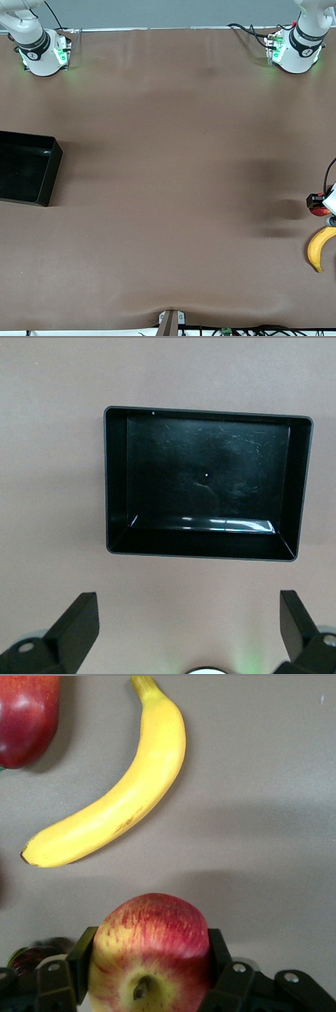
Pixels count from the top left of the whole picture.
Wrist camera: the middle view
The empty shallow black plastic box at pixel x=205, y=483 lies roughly 431 mm from the fingertips.
